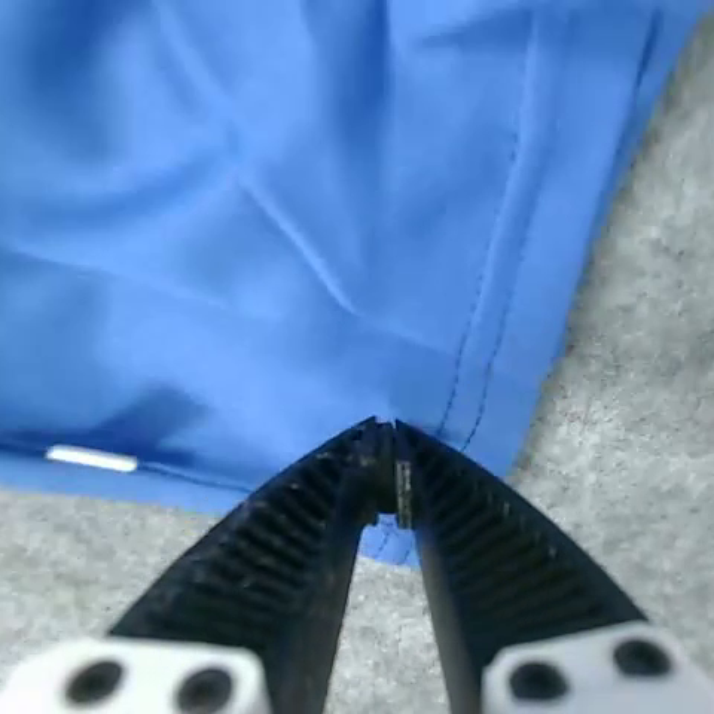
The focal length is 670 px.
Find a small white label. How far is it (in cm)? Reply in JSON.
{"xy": [91, 460], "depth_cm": 14.5}
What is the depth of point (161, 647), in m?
0.077
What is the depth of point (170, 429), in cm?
14.3
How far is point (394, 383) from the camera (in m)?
0.133
